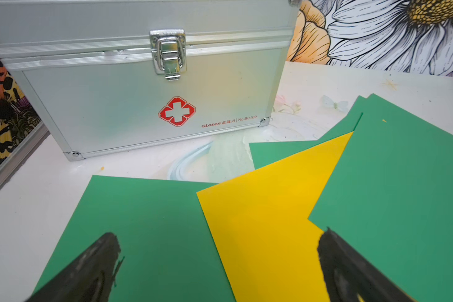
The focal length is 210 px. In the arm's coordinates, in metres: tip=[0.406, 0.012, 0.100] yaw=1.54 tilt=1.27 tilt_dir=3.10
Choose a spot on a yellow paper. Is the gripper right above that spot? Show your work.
Yellow paper: pixel (257, 208)
Where the gripper would land: (215, 291)
Offset right in the image ≈ 0.040 m
Offset up in the image ≈ 0.063 m
Image right, in the arm's axes = (cos(yaw), sin(yaw)) = (cos(1.54), sin(1.54)) = (0.031, 1.000)
Image up, in the arm's axes = (-sin(yaw), cos(yaw)) = (-1.000, 0.031)
Move = offset right × image right + offset up × image up = 0.040 × (0.031, 1.000) + 0.063 × (-1.000, 0.031) = (-0.062, 0.042) m
New position = tip + move = (0.406, 0.012) + (-0.062, 0.042) = (0.344, 0.054) m
Distance to move = √((-0.062)² + 0.042²) = 0.075 m
Lined up (within 0.02 m)? 0.075 ≥ 0.02, so no
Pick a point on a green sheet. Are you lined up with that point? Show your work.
Green sheet: pixel (173, 282)
Where the gripper would land: (215, 291)
Offset right in the image ≈ -0.033 m
Offset up in the image ≈ 0.005 m
Image right, in the arm's axes = (cos(yaw), sin(yaw)) = (cos(1.54), sin(1.54)) = (0.031, 1.000)
Image up, in the arm's axes = (-sin(yaw), cos(yaw)) = (-1.000, 0.031)
Move = offset right × image right + offset up × image up = -0.033 × (0.031, 1.000) + 0.005 × (-1.000, 0.031) = (-0.006, -0.033) m
New position = tip + move = (0.406, 0.012) + (-0.006, -0.033) = (0.400, -0.021) m
Distance to move = √((-0.006)² + (-0.033)²) = 0.034 m
Lined up (within 0.02 m)? 0.034 ≥ 0.02, so no
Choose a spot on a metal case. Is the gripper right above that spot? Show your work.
Metal case: pixel (77, 25)
Where the gripper would land: (215, 291)
Offset right in the image ≈ -0.106 m
Offset up in the image ≈ 0.122 m
Image right, in the arm's axes = (cos(yaw), sin(yaw)) = (cos(1.54), sin(1.54)) = (0.031, 1.000)
Image up, in the arm's axes = (-sin(yaw), cos(yaw)) = (-1.000, 0.031)
Move = offset right × image right + offset up × image up = -0.106 × (0.031, 1.000) + 0.122 × (-1.000, 0.031) = (-0.125, -0.102) m
New position = tip + move = (0.406, 0.012) + (-0.125, -0.102) = (0.281, -0.090) m
Distance to move = √((-0.125)² + (-0.102)²) = 0.161 m
Lined up (within 0.02 m)? 0.161 ≥ 0.02, so no
